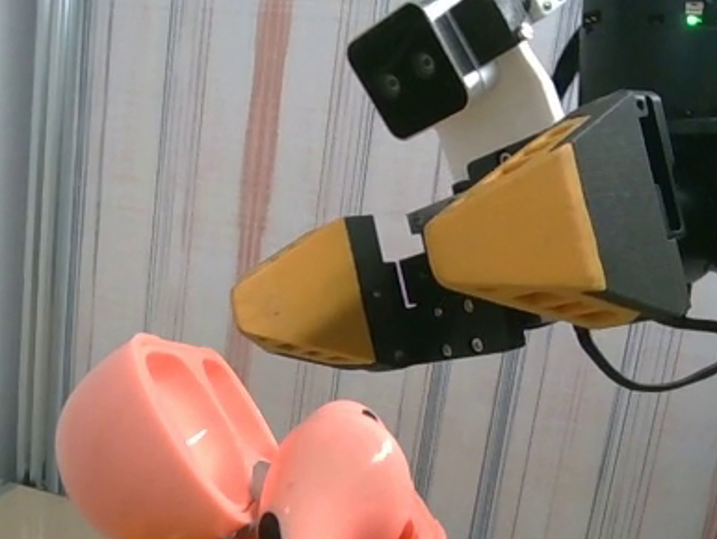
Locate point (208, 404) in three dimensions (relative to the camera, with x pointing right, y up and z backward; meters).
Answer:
(-0.017, -0.015, -0.079)

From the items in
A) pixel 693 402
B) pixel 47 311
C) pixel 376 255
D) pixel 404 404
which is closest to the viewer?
pixel 376 255

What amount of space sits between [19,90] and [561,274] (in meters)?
0.86

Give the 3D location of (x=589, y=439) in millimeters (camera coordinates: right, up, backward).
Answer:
(234, -172, -726)

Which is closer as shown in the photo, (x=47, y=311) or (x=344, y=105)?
(x=344, y=105)

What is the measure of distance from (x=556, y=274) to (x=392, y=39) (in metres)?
0.13

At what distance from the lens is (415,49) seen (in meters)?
0.26

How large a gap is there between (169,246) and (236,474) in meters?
0.79

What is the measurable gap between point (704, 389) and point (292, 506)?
727 mm

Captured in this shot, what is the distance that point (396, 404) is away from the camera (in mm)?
775

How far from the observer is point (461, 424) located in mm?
758

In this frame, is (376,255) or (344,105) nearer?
(376,255)

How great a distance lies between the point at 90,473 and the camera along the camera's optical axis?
0.06 meters

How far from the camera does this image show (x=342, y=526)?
0.06 metres

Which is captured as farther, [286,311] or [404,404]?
[404,404]

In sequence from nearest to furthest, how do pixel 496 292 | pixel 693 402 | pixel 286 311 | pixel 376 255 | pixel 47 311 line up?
pixel 496 292
pixel 286 311
pixel 376 255
pixel 693 402
pixel 47 311

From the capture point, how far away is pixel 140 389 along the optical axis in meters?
0.06

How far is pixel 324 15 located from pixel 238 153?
6.64 inches

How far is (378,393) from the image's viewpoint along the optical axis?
77.8 centimetres

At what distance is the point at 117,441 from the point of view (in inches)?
2.41

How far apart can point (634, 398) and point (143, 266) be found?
553 millimetres

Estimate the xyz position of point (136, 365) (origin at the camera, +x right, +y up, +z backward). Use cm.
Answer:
(-2.0, -0.9, -6.4)

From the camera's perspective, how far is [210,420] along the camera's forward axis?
0.253 ft
